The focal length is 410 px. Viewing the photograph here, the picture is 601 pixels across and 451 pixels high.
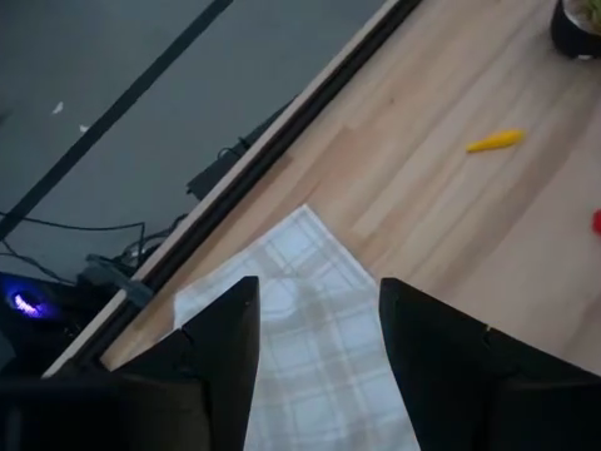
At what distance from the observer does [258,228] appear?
1.681ft

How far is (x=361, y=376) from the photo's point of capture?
0.441 m

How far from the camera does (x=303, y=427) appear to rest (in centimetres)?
41.3

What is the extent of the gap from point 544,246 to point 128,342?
503 mm

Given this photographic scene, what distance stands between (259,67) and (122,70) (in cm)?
58.6

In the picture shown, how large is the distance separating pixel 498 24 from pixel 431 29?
89 millimetres

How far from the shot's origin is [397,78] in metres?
0.554

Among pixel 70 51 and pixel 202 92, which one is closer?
pixel 202 92

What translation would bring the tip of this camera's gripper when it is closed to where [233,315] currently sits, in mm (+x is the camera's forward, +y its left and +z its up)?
(-30, 19, 2)

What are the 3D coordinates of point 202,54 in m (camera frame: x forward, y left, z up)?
(1.620, 0.398, 0.689)

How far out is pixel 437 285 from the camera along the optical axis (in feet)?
1.541

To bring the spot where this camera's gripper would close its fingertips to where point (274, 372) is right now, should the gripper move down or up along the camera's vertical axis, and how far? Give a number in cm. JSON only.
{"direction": "down", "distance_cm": 13.5}

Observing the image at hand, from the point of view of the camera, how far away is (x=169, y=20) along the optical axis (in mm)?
1691

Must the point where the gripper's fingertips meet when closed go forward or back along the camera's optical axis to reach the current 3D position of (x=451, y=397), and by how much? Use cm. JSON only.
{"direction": "back", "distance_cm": 3.9}

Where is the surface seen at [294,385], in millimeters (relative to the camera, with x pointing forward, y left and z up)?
(425, 6, -168)

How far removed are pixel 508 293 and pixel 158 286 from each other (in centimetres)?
41.0

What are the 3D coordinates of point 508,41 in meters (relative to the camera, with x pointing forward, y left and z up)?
(0.550, -0.277, 0.245)

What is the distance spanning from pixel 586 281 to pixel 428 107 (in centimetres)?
27.3

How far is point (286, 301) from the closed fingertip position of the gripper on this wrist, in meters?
0.342

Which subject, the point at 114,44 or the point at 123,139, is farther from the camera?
the point at 114,44

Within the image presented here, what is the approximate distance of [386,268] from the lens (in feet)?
1.581

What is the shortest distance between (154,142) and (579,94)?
136.9 cm

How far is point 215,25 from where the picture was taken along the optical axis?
1654mm

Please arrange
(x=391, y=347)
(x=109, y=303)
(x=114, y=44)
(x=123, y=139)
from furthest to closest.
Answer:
1. (x=114, y=44)
2. (x=123, y=139)
3. (x=109, y=303)
4. (x=391, y=347)

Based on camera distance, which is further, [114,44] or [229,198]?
[114,44]

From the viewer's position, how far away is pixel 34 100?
65.48 inches

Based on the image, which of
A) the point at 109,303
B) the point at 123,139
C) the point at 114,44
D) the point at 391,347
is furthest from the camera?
the point at 114,44
